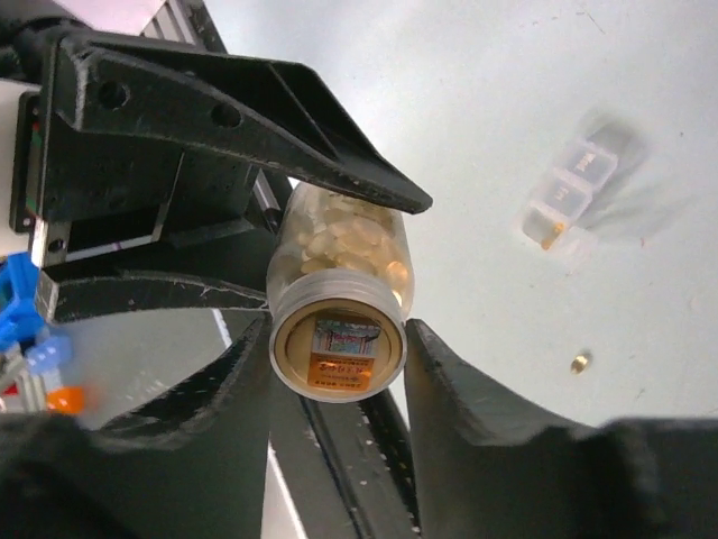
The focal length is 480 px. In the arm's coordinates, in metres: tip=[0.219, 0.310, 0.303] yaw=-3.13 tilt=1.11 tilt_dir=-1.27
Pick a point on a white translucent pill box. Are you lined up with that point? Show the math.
White translucent pill box: pixel (572, 194)
Going straight down, the gripper lands at: (521, 337)
Error right in the picture ≈ 0.046 m
Error up in the picture ≈ 0.111 m
Picture right, in the arm's axes = (cos(yaw), sin(yaw)) = (cos(-3.13), sin(-3.13)) = (-1.000, -0.012)
Picture up, in the arm's axes = (-sin(yaw), cos(yaw)) = (0.012, -1.000)
Move = error right · picture right + error up · picture up = 0.046 · (-1.000, -0.012) + 0.111 · (0.012, -1.000) = (-0.045, -0.112) m
Target = tip + move = (0.219, 0.310) + (-0.045, -0.112) = (0.174, 0.198) m
Length of the move = √((-0.045)² + (-0.112)²) = 0.121 m
Lined up (within 0.02 m)? 0.121 ≥ 0.02, so no
